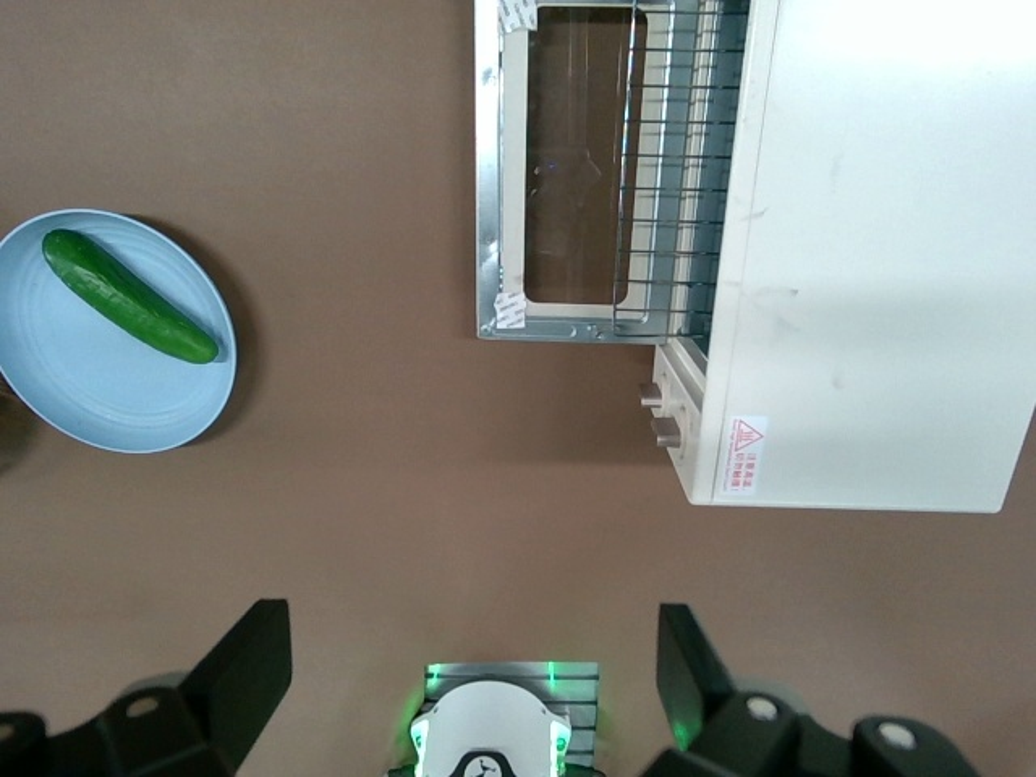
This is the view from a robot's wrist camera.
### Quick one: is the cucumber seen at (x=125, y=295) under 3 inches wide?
yes

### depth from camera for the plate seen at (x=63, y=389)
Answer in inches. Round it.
The plate seen at (x=63, y=389) sits about 23 inches away.

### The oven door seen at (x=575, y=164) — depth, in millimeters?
The oven door seen at (x=575, y=164) sits about 528 millimeters away.

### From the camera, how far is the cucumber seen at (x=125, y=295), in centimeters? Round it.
Approximately 53 centimeters.

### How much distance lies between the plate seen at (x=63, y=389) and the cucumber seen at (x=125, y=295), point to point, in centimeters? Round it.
approx 14 centimeters

